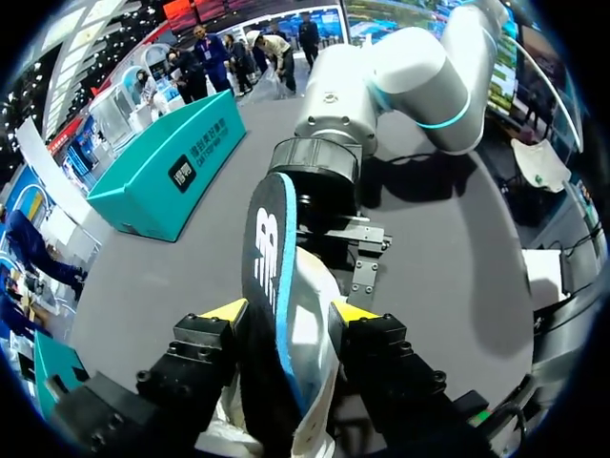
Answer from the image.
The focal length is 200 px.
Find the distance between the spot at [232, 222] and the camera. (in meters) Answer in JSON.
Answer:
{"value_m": 0.318}
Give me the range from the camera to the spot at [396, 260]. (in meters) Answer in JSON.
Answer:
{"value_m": 0.228}
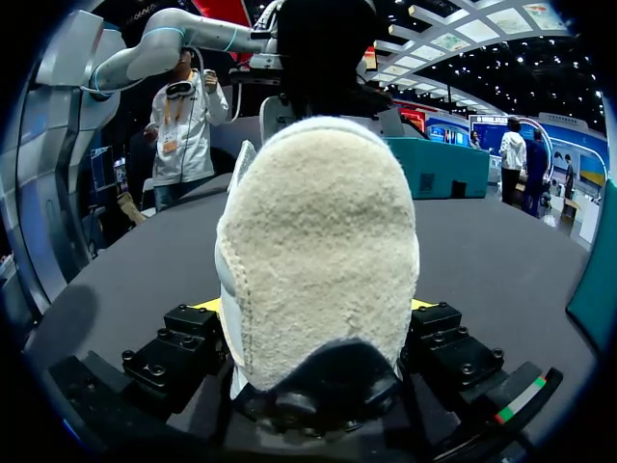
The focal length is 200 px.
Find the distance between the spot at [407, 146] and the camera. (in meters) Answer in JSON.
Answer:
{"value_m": 0.420}
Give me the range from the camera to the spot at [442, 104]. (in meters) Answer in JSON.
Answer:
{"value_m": 4.873}
